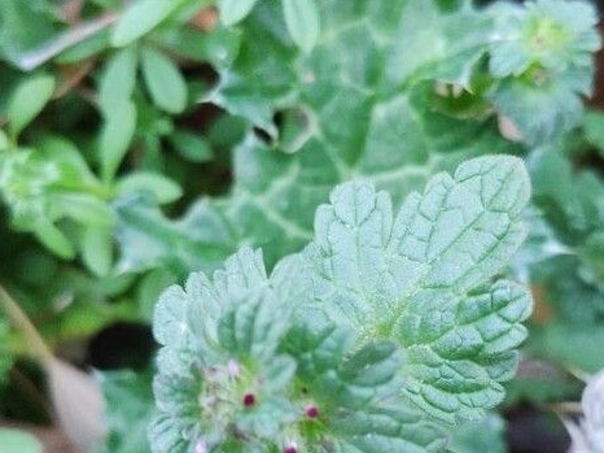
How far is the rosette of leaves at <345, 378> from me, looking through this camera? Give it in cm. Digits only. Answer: 17.6
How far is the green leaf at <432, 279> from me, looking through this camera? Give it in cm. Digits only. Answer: 19.4
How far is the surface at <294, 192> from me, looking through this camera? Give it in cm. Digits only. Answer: 24.8
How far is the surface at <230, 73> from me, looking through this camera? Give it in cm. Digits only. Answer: 23.6
